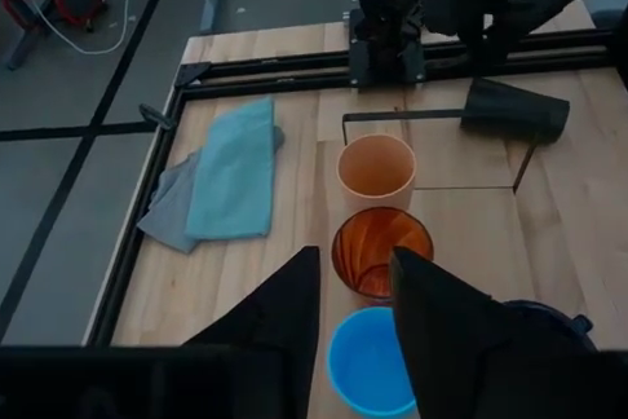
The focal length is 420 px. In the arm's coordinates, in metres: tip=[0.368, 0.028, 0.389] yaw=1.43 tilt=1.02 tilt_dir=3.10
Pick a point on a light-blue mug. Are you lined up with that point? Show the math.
Light-blue mug: pixel (367, 362)
Going straight down, the gripper lands: below the picture
Error right in the picture ≈ -0.022 m
Error up in the picture ≈ 0.078 m
Picture right, in the arm's axes = (cos(yaw), sin(yaw)) = (cos(1.43), sin(1.43)) = (0.140, 0.990)
Picture up, in the arm's axes = (-sin(yaw), cos(yaw)) = (-0.990, 0.140)
Move = error right × picture right + error up × picture up = -0.022 × (0.140, 0.990) + 0.078 × (-0.990, 0.140) = (-0.080, -0.011) m
Goal = tip + move = (0.368, 0.028) + (-0.080, -0.011) = (0.288, 0.017) m
Length of the move = √((-0.080)² + (-0.011)²) = 0.081 m
Lined up (within 0.02 m)? 0.081 ≥ 0.02, so no
